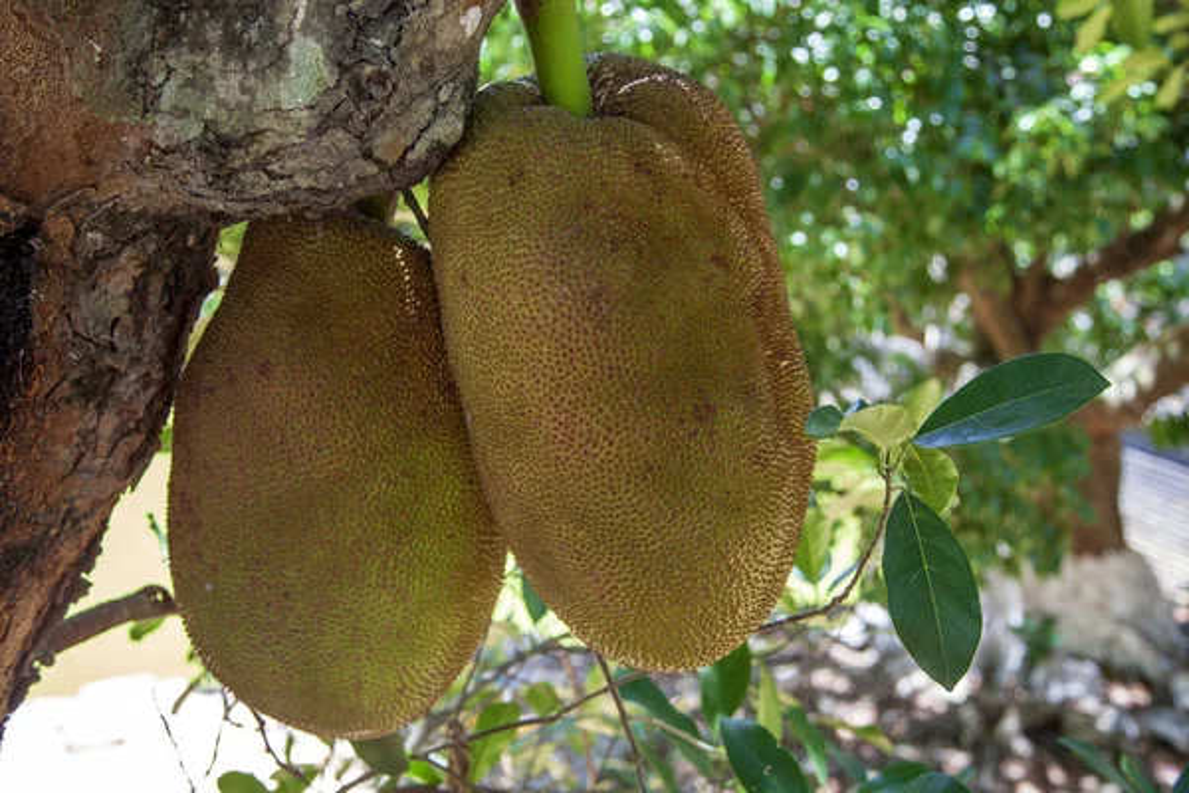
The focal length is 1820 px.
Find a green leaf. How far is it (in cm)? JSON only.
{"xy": [930, 591], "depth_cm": 114.0}
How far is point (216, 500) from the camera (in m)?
1.248
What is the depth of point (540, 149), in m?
1.225
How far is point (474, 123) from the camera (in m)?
1.246
